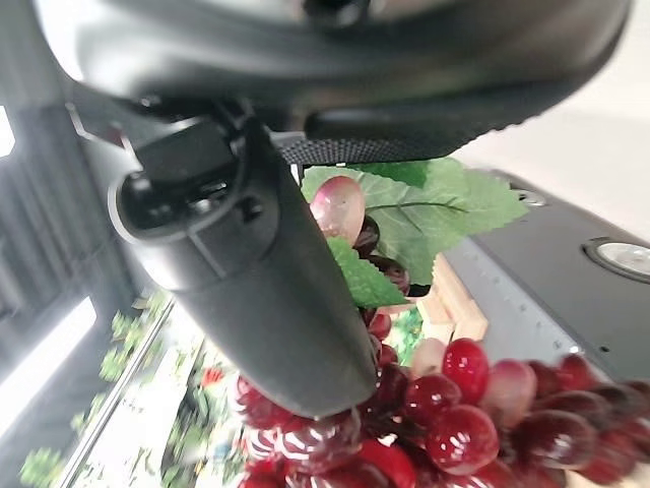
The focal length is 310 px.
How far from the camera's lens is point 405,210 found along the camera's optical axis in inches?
4.55

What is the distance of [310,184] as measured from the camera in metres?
0.12

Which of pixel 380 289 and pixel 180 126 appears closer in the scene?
pixel 180 126

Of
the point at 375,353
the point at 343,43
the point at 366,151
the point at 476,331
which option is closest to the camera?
the point at 343,43

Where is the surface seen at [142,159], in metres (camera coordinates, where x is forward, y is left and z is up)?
(0.050, 0.030, 0.015)

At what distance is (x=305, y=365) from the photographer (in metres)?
0.07

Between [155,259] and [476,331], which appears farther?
[476,331]

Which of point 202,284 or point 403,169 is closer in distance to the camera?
point 202,284

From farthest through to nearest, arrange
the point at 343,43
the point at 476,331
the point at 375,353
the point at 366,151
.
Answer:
the point at 476,331 → the point at 375,353 → the point at 366,151 → the point at 343,43

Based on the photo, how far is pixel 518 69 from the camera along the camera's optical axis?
1.76 inches

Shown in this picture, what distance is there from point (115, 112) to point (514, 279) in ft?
2.26

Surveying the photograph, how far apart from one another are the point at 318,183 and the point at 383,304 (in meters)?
0.05

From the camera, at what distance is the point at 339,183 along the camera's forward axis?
108mm

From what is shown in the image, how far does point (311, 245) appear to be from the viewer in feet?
0.20

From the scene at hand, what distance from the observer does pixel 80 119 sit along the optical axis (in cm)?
4.9

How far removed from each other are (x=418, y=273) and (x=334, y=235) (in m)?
0.04

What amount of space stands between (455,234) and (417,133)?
68mm

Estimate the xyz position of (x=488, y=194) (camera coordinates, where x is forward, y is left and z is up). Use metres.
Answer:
(0.112, -0.061, 0.020)

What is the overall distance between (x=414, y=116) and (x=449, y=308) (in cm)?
71.7

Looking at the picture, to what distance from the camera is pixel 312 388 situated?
72 mm

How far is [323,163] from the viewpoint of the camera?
77 mm

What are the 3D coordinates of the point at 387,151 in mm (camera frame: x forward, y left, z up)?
(69, -15, 22)

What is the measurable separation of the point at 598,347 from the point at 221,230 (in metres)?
0.58
